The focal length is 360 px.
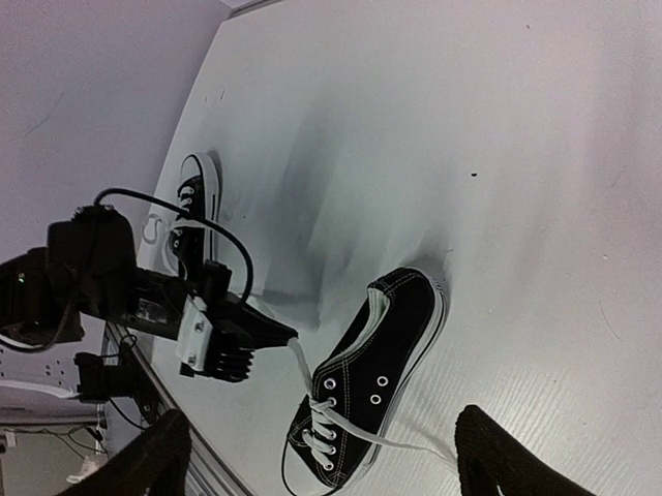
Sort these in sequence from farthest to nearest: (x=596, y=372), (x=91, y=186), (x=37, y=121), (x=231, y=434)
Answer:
(x=91, y=186) → (x=37, y=121) → (x=231, y=434) → (x=596, y=372)

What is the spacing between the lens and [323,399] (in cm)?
27.4

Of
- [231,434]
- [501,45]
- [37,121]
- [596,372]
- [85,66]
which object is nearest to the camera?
[596,372]

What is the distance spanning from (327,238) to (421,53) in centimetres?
22.1

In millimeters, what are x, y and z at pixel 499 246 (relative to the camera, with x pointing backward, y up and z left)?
(-255, 2, -137)

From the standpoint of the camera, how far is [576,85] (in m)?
0.22

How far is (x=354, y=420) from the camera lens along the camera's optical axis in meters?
0.27

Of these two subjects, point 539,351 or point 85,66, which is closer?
point 539,351

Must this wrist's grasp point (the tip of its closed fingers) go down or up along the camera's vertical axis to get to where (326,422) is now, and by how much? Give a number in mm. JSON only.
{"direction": "down", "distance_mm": 93}

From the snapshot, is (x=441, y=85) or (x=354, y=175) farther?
(x=354, y=175)

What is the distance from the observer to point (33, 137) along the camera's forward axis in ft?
1.59

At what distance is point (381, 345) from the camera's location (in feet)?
0.87

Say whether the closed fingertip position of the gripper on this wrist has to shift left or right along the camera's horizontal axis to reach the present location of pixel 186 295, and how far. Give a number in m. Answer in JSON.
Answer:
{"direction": "left", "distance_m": 0.118}

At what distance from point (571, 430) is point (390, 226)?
233 mm

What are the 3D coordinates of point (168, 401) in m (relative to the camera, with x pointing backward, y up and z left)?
(-0.524, -0.258, 0.261)

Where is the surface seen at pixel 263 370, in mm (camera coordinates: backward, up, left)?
(-399, -143, 71)

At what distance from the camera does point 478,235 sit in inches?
10.54

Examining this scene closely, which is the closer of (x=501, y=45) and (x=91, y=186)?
(x=501, y=45)

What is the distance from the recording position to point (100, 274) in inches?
8.46

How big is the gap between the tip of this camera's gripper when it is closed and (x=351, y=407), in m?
0.20

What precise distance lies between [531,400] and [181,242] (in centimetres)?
44.2

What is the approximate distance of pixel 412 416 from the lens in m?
0.28

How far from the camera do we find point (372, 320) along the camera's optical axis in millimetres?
264

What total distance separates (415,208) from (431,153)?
0.05 metres

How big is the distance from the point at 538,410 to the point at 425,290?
0.13 m

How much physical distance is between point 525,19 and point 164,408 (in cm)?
72.6

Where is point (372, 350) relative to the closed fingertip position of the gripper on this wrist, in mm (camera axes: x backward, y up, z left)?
(-174, -28, -36)
